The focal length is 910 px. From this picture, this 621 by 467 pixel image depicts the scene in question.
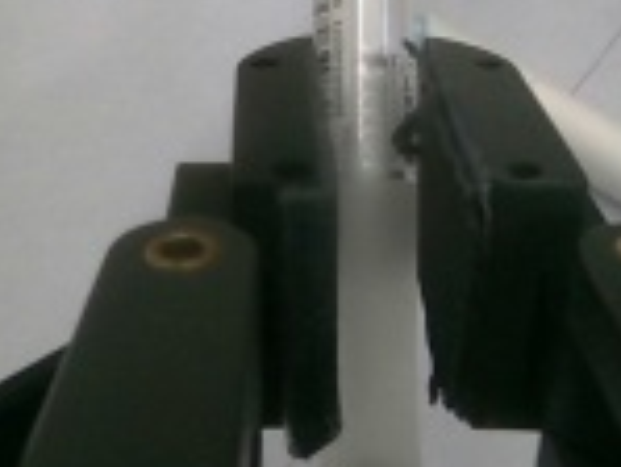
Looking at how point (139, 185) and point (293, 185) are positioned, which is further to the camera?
point (139, 185)

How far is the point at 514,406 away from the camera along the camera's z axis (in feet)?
0.281

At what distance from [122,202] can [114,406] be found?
110 millimetres

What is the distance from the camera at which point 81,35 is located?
0.580 ft

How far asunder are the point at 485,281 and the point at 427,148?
0.059 feet

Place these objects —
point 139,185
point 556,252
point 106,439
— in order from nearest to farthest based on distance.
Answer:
point 106,439
point 556,252
point 139,185

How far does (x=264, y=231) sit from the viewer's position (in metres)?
0.082

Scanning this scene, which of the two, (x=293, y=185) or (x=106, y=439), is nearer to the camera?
(x=106, y=439)

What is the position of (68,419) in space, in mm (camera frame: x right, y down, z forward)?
(-16, 12, 59)

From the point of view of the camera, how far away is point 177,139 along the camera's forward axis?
17.2 cm

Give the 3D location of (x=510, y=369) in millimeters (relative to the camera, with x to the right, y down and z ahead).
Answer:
(18, 12, 84)

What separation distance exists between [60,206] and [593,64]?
4.34 inches

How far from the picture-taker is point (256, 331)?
0.233 feet

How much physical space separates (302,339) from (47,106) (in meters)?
0.108

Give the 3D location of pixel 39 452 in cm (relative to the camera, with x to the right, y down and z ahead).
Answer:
(-1.7, 1.4, 5.7)

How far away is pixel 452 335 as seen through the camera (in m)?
0.085

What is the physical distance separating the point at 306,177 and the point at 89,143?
0.321 feet

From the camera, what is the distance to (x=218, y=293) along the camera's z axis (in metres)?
0.072

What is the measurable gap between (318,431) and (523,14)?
0.129 metres

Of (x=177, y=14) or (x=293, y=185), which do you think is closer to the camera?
(x=293, y=185)

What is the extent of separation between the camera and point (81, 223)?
6.49 inches

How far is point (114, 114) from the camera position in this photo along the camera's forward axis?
0.565 feet

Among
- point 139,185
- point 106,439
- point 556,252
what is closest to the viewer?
point 106,439
